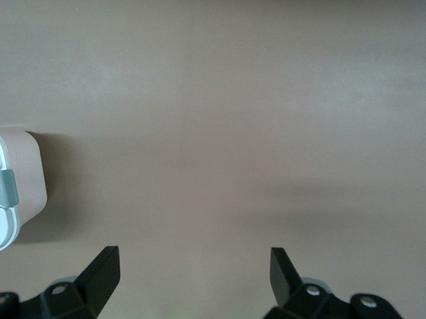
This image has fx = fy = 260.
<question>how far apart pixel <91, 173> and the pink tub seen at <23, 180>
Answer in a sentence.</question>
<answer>The segment joining pixel <91, 173> and the pink tub seen at <23, 180> has a length of 12.8 cm.</answer>
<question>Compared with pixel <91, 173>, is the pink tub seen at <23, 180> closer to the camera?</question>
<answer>Yes.</answer>
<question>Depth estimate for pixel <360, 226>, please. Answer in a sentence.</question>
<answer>Pixel <360, 226> appears at a camera distance of 63.1 cm.</answer>
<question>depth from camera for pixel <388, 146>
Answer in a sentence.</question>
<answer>In this image, the depth of pixel <388, 146> is roughly 60.3 cm.</answer>
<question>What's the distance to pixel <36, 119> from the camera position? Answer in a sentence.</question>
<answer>Pixel <36, 119> has a depth from the camera of 56.2 cm.</answer>
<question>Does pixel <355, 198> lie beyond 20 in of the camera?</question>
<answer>Yes.</answer>
